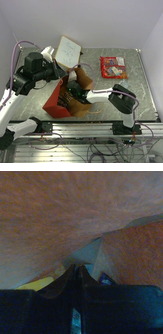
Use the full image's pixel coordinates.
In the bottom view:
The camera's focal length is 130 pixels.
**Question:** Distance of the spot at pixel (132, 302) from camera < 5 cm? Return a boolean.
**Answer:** true

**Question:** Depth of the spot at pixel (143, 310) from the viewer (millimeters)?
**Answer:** 30 mm

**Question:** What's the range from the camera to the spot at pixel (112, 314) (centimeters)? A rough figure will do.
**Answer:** 3 cm

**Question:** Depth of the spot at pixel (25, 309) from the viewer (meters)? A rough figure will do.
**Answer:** 0.03 m

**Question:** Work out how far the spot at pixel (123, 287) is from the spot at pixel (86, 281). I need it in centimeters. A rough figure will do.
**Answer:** 6 cm

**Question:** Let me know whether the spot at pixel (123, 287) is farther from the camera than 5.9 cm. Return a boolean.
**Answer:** false

